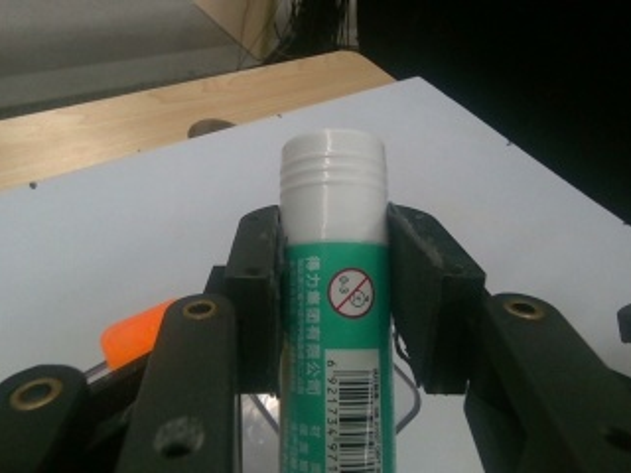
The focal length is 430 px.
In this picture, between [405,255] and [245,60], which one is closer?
[405,255]

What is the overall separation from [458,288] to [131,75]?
5.567 feet

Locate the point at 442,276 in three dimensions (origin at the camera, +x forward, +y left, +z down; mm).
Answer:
(75, -22, 7)

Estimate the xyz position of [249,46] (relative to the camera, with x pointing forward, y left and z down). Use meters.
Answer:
(1.681, 0.263, -0.755)

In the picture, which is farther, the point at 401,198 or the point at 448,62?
the point at 448,62

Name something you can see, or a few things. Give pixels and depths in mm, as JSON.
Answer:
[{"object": "glue stick", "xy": [336, 286], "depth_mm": 92}]

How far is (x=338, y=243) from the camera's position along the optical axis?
94 millimetres

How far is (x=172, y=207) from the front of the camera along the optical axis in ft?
0.920

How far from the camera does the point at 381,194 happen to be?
0.102 meters

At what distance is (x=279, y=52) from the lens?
4.723 feet

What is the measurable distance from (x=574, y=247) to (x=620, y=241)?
51mm

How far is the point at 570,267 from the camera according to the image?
0.335m

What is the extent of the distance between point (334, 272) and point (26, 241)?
22.5cm

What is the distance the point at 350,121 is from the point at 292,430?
1.132ft

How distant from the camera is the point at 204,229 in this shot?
0.900 feet

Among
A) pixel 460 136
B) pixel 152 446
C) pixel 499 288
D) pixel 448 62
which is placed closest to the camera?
pixel 152 446

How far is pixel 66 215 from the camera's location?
25.6cm

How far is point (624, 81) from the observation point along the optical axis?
73.8cm
